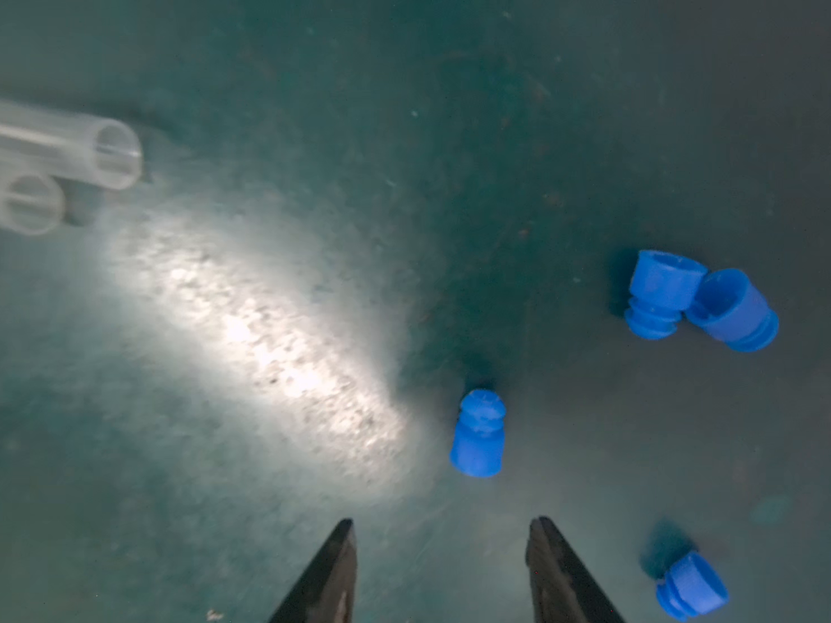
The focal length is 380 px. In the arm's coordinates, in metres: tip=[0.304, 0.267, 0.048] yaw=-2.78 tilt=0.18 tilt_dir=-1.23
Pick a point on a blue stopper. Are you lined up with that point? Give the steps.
Blue stopper: at (478, 431)
Going straight down, the gripper lands at: (439, 458)
Error right in the image ≈ 0.011 m
Error up in the image ≈ 0.018 m
Image right, in the arm's axes = (cos(yaw), sin(yaw)) = (cos(-2.78), sin(-2.78)) = (-0.935, -0.354)
Image up, in the arm's axes = (-sin(yaw), cos(yaw)) = (0.354, -0.935)
Move = error right × image right + error up × image up = 0.011 × (-0.935, -0.354) + 0.018 × (0.354, -0.935) = (-0.004, -0.021) m
Goal = tip + move = (0.304, 0.267) + (-0.004, -0.021) = (0.300, 0.246) m
Distance to move = √((-0.004)² + (-0.021)²) = 0.021 m
Lined up (within 0.02 m)? 0.021 ≥ 0.02, so no
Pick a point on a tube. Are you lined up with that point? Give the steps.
Tube: at (86, 148)
Going straight down, the gripper lands at: (439, 458)
Error right in the image ≈ -0.094 m
Error up in the image ≈ 0.090 m
Image right, in the arm's axes = (cos(yaw), sin(yaw)) = (cos(-2.78), sin(-2.78)) = (-0.935, -0.354)
Image up, in the arm's axes = (-sin(yaw), cos(yaw)) = (0.354, -0.935)
Move = error right × image right + error up × image up = -0.094 × (-0.935, -0.354) + 0.090 × (0.354, -0.935) = (0.120, -0.051) m
Goal = tip + move = (0.304, 0.267) + (0.120, -0.051) = (0.424, 0.216) m
Distance to move = √(0.120² + (-0.051)²) = 0.130 m
Lined up (within 0.02 m)? 0.130 ≥ 0.02, so no
